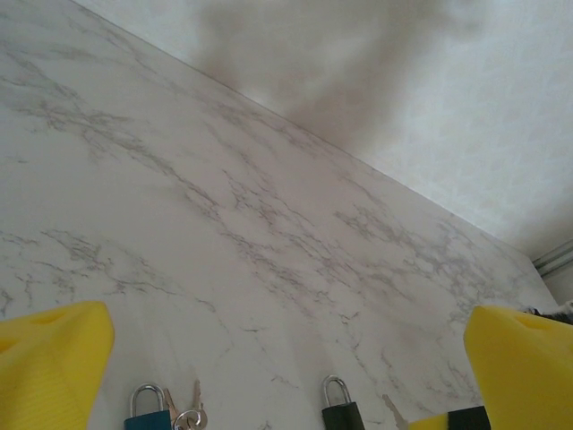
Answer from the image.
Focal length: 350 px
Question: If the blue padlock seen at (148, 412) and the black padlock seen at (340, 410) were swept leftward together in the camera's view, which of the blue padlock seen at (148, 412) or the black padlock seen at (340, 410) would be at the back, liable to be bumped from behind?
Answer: the black padlock

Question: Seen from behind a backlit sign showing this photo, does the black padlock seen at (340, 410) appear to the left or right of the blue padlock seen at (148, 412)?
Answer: left

